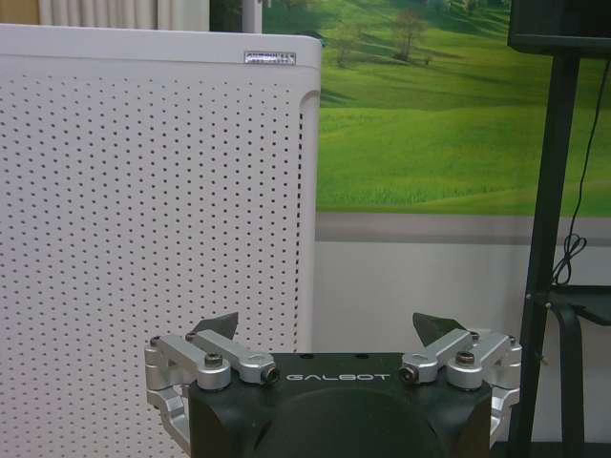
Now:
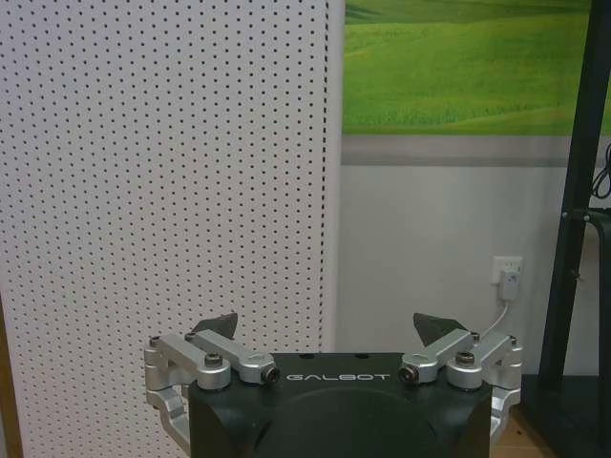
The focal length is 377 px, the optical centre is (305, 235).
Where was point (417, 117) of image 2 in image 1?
[390, 197]
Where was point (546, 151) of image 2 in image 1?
[511, 229]
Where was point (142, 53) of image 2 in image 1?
[116, 187]
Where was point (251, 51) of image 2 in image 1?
[225, 187]
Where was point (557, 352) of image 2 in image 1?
[523, 427]
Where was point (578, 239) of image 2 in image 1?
[540, 321]
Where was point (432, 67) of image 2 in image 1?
[404, 150]
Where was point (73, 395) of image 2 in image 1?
out of view
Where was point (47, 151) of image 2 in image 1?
[14, 278]
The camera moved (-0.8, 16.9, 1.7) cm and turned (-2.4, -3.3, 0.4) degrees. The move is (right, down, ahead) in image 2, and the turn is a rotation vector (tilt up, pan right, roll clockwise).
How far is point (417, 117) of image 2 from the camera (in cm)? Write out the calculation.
In image 1: (390, 197)
Lens distortion: small
Without the rotation = (390, 197) rotated by (2.4, 3.3, -0.4) degrees = (413, 180)
Shift in y = 180 - 117 = 63 px
Pixels from centre = 180 - 235 = -55 px
Depth = (focal length * move down - pixels from centre * move ahead) / shift = (377 * 16.9 - (-55) * 1.7) / 63 = (6371.3 - (-93.5)) / 63 = 6464.8 / 63 = 102.6 cm
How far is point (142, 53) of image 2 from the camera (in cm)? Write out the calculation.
In image 1: (116, 187)
Lens distortion: small
Without the rotation = (116, 187) rotated by (2.4, 3.3, -0.4) degrees = (141, 174)
Shift in y = 174 - 53 = 121 px
Pixels from centre = 174 - 235 = -61 px
Depth = (focal length * move down - pixels from centre * move ahead) / shift = (377 * 16.9 - (-61) * 1.7) / 121 = (6371.3 - (-103.7)) / 121 = 6475 / 121 = 53.5 cm
